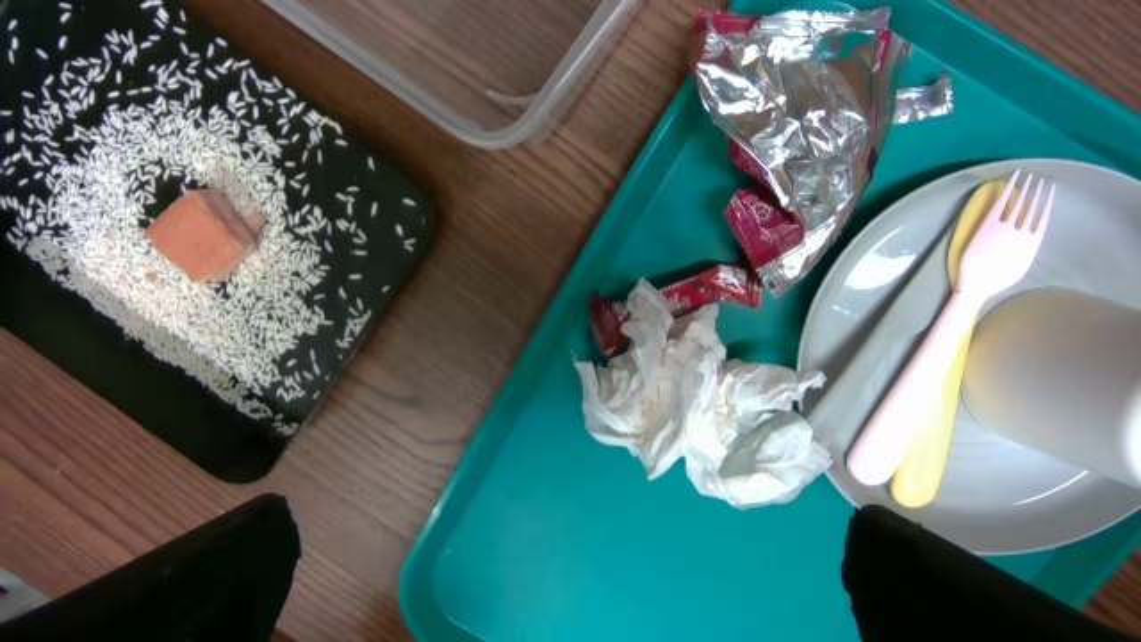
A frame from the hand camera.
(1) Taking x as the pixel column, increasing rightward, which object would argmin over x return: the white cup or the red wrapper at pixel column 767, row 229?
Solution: The red wrapper
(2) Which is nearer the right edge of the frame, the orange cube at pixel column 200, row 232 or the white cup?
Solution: The white cup
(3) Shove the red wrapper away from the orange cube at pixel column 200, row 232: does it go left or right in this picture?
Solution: Right
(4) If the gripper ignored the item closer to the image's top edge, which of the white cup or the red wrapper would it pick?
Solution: The white cup
